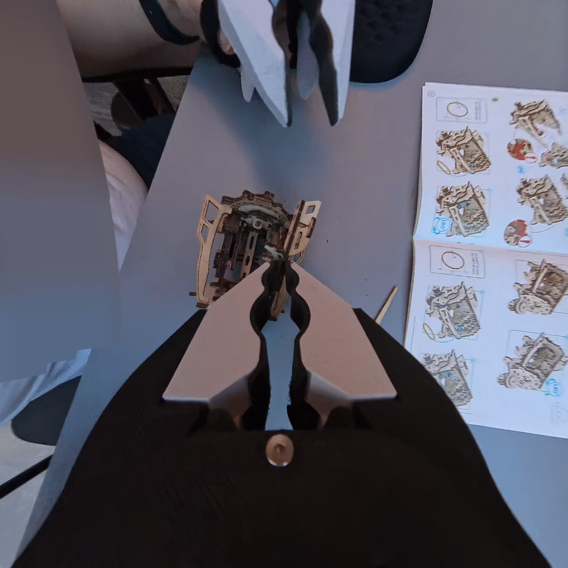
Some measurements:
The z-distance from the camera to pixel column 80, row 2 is 24 cm.
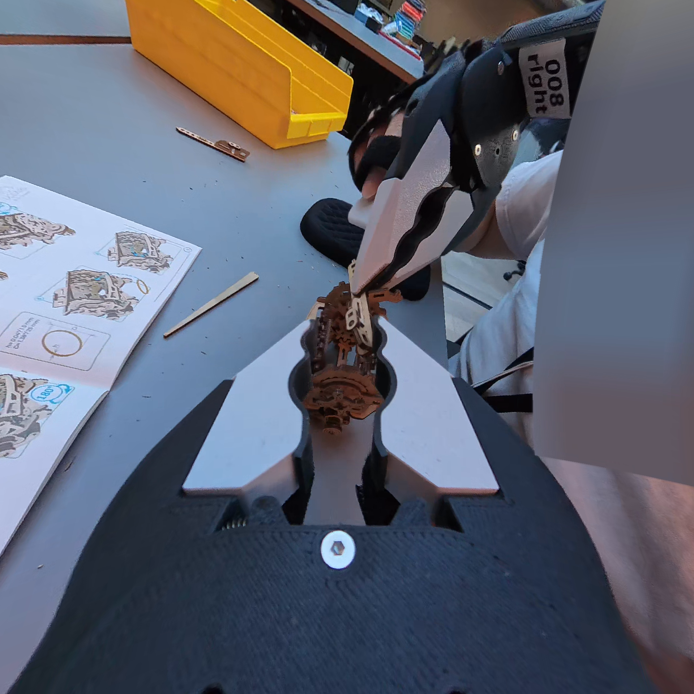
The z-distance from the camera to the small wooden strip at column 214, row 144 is 38 cm.
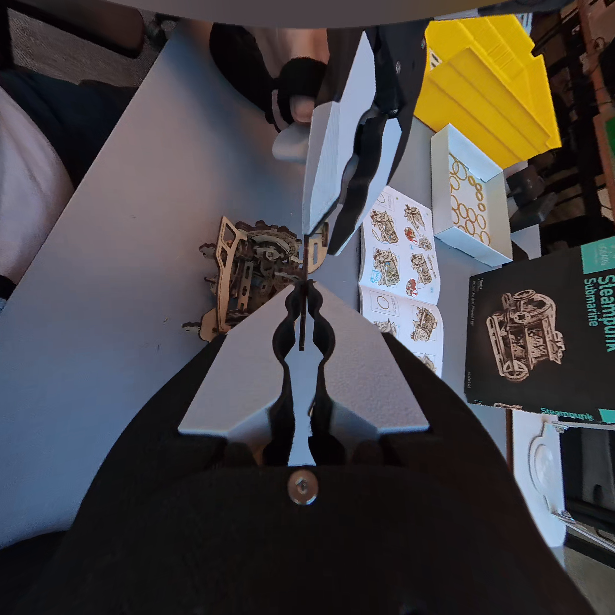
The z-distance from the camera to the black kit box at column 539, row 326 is 31 cm.
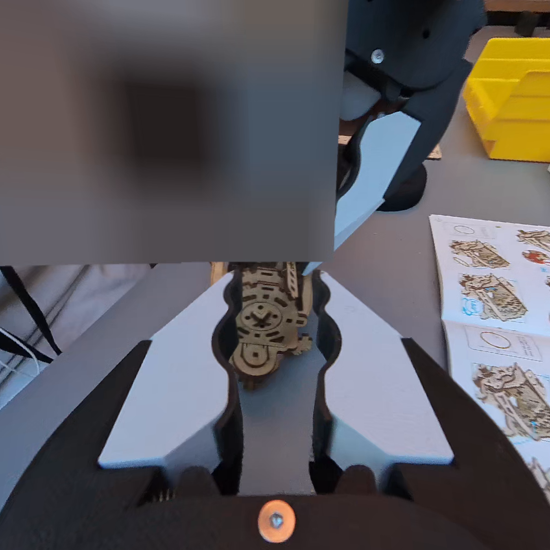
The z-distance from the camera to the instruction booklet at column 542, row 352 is 21 cm.
